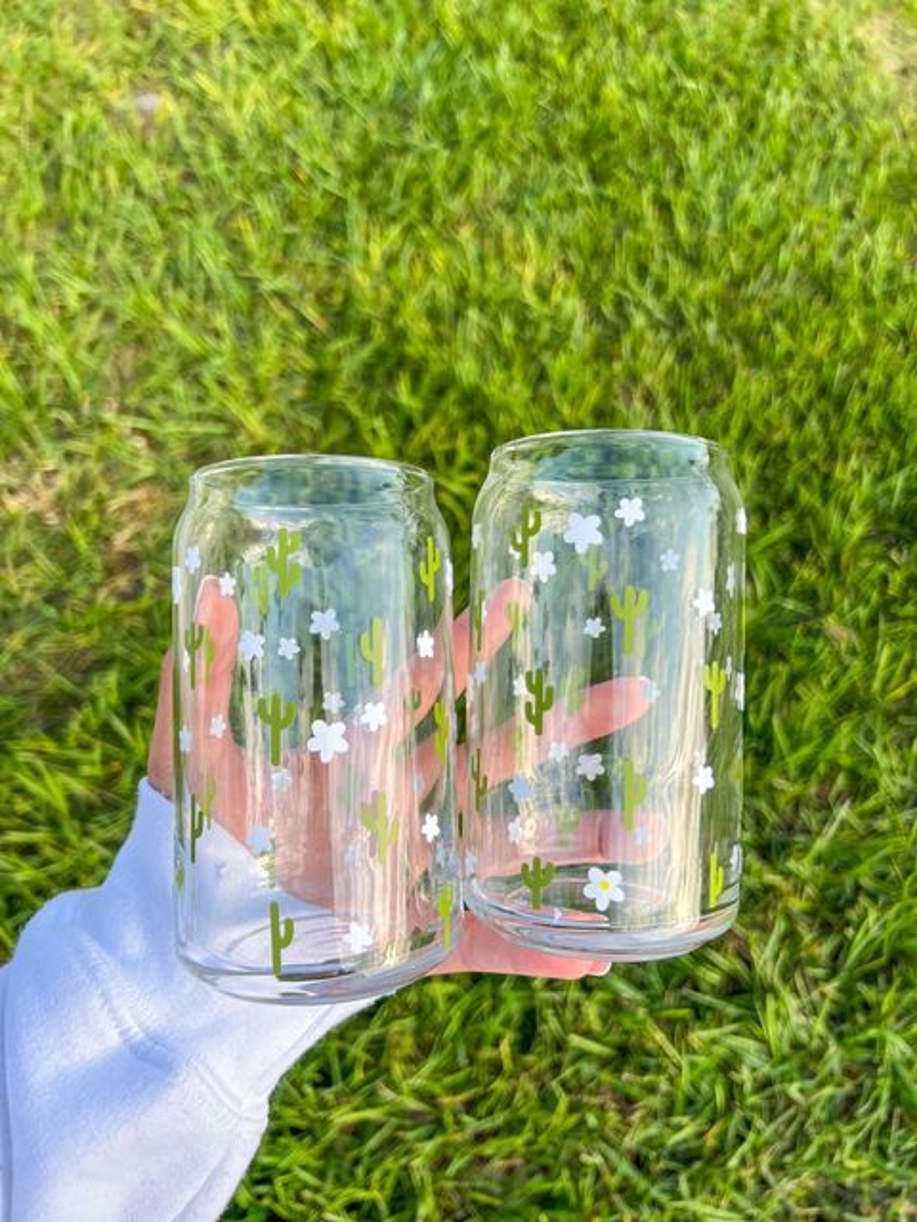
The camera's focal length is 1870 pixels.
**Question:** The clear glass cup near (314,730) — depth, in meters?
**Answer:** 0.459 meters.

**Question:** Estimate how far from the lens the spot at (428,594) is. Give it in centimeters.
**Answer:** 46.9 centimeters.

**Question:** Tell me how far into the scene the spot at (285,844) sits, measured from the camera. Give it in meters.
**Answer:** 0.465 meters.

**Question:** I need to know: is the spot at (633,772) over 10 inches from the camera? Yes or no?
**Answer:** Yes.

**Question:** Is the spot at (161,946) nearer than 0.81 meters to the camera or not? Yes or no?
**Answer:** Yes.

